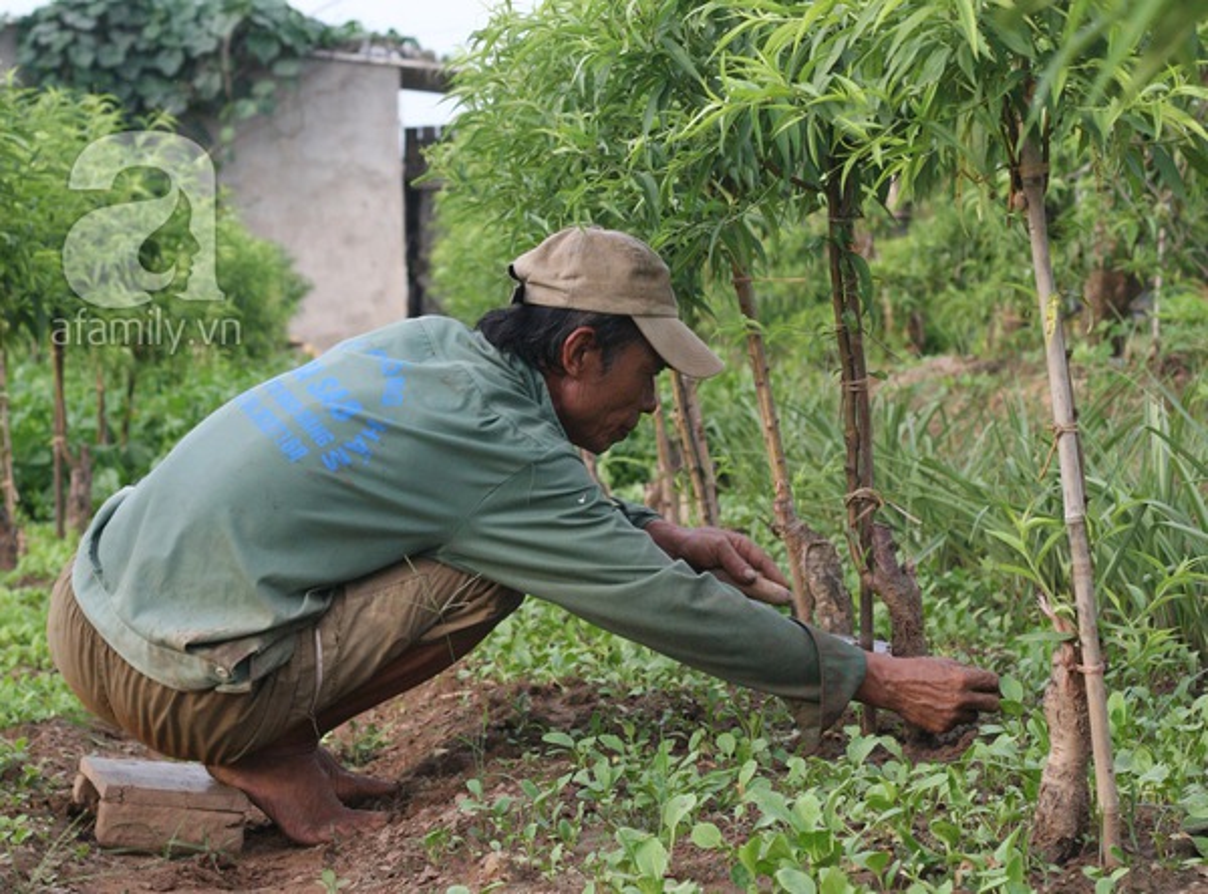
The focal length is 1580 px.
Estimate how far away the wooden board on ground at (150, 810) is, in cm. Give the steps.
Endpoints: (72, 799), (250, 810)
True size ≈ 36.4 cm
Apparent size = √((250 − 72)² + (810 − 799)²) = 178 px
Distance from the camera = focal length × true size ÷ apparent size = 1580 × 36.4 ÷ 178 = 323.1 cm
